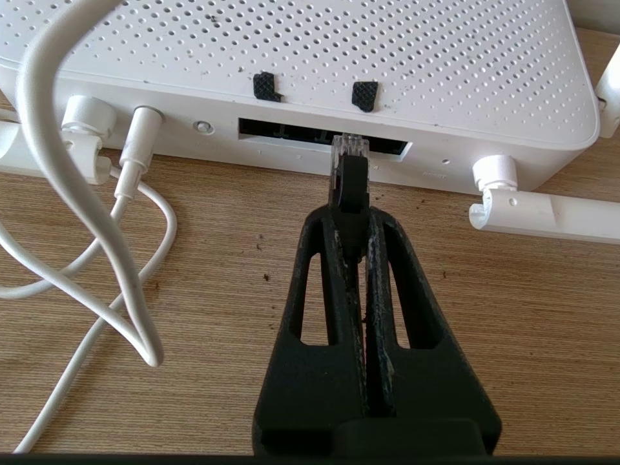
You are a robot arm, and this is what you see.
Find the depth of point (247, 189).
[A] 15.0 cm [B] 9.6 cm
[A] 15.0 cm
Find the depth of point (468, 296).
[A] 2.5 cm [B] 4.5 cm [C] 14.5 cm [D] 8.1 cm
[C] 14.5 cm
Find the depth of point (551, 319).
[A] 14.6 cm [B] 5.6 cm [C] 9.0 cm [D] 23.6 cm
[A] 14.6 cm
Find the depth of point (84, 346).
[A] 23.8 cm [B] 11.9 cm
[B] 11.9 cm
